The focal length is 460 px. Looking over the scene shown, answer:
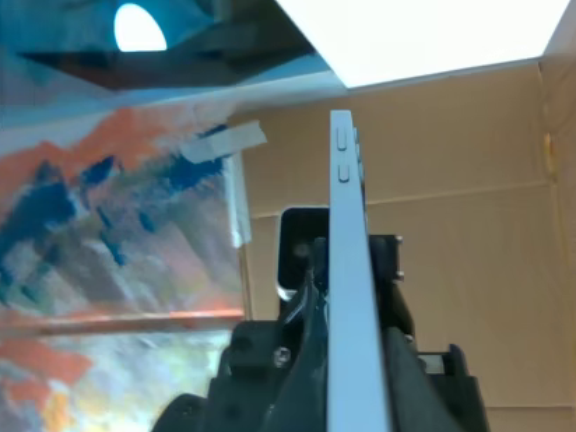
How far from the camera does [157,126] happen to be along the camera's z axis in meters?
1.00

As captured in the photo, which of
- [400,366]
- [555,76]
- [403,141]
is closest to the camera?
[400,366]

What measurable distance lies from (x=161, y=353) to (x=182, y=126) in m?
0.48

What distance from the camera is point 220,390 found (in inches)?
6.69

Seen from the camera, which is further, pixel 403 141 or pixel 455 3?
pixel 403 141

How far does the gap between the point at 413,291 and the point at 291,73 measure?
1.576 feet

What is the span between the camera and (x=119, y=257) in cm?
103.9

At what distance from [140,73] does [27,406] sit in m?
0.80

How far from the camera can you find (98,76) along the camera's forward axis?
1028mm

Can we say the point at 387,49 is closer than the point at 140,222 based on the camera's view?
Yes

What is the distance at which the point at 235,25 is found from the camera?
0.87 metres

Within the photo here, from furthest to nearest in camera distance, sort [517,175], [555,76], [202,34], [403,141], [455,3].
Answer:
1. [202,34]
2. [403,141]
3. [517,175]
4. [555,76]
5. [455,3]

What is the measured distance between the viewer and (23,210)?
1127 mm

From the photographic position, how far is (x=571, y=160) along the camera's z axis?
60.8cm

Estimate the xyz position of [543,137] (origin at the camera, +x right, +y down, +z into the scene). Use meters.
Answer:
(0.439, -0.135, 0.727)

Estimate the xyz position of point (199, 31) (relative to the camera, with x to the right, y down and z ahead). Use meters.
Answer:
(-0.169, -0.360, 0.896)

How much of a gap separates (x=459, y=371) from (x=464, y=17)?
564 mm

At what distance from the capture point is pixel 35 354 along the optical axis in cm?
112.2

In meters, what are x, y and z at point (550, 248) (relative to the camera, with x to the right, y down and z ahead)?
(0.447, 0.055, 0.724)

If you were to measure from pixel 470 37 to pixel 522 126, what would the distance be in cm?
19.7

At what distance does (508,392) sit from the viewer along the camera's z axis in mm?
749

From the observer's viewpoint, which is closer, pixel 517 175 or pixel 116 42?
pixel 517 175

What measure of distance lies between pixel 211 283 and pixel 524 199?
24.62 inches
